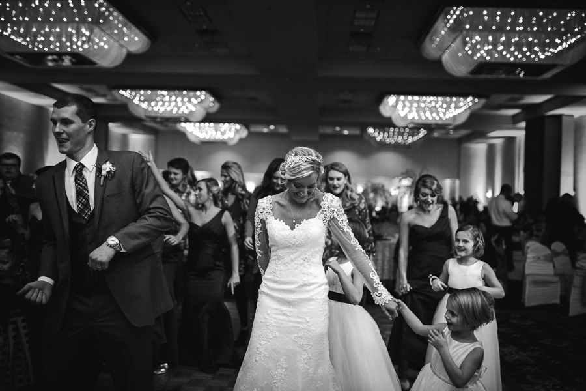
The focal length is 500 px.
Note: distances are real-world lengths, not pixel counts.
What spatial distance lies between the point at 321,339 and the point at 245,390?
1.46 ft

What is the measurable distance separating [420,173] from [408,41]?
11.4 m

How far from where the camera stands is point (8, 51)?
6.09m

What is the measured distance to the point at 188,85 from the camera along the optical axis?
990cm

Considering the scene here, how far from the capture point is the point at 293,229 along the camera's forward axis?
2.60 m

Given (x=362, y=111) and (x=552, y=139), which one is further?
(x=362, y=111)

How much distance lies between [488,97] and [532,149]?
4.09 meters

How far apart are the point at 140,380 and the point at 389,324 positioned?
3.87 m

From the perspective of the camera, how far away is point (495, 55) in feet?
19.2

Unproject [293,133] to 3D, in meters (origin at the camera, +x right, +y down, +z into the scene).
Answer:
(0.03, -2.08, 16.84)

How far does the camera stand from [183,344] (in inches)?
166

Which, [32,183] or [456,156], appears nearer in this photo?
[32,183]

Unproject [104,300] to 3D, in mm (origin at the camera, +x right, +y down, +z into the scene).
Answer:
(-834, 465, 2201)

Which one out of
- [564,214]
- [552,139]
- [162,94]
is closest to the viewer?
[564,214]

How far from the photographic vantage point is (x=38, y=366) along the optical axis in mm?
3266

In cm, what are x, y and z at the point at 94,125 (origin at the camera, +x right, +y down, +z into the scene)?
(-91, -32, 229)

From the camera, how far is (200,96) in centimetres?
966

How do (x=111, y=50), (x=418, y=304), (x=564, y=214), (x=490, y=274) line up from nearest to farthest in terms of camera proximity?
1. (x=490, y=274)
2. (x=418, y=304)
3. (x=111, y=50)
4. (x=564, y=214)

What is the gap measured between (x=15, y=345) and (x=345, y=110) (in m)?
12.3

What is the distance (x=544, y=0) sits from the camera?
5102mm

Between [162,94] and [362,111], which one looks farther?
[362,111]

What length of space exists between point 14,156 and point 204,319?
3.46 metres

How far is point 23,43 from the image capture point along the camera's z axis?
588 cm
